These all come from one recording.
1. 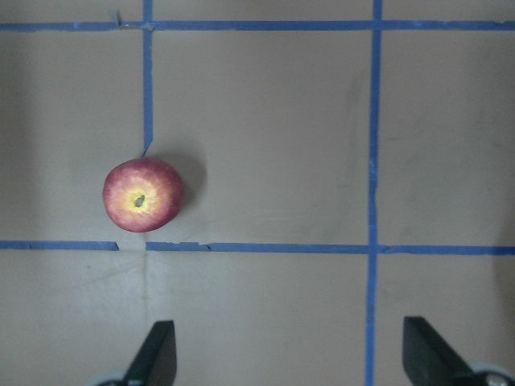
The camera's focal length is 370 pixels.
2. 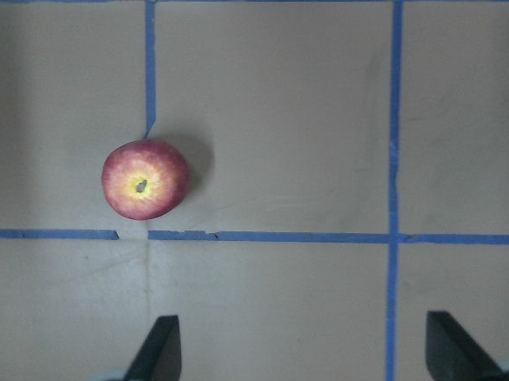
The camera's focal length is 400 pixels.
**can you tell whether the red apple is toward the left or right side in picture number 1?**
Left.

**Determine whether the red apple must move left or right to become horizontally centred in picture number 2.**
Right.

